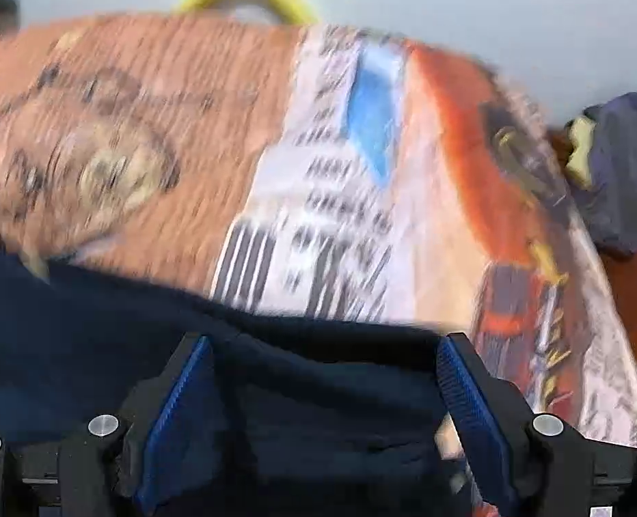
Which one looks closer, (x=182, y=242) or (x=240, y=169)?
(x=182, y=242)

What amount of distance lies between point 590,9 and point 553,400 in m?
1.156

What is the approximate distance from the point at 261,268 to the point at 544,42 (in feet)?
3.806

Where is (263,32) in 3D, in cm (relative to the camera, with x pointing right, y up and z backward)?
(-6.7, 27.1, -45.3)

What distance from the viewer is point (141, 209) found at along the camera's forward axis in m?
0.327

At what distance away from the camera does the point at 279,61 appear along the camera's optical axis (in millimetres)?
425

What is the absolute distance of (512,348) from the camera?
29.0cm

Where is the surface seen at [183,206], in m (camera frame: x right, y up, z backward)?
(-0.105, 0.040, -0.315)

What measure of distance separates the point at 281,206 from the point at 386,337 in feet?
0.499

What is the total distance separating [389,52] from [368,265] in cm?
27.8

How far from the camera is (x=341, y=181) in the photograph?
11.93 inches

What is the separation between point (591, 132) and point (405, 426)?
1207mm

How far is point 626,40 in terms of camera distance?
88.2 cm

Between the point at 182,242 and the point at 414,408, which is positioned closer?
the point at 414,408

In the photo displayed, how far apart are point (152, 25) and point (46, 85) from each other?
0.492ft

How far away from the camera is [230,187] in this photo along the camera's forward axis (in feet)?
1.035

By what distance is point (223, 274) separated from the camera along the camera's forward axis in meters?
0.264

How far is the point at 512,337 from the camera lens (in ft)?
0.970

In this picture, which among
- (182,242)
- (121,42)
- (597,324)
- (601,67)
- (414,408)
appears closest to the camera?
(414,408)

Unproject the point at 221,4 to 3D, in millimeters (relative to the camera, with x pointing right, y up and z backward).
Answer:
(-274, 703, -998)

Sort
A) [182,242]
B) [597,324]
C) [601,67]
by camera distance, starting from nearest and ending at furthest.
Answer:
[182,242] → [597,324] → [601,67]

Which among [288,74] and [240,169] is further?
[288,74]

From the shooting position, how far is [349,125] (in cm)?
33.4
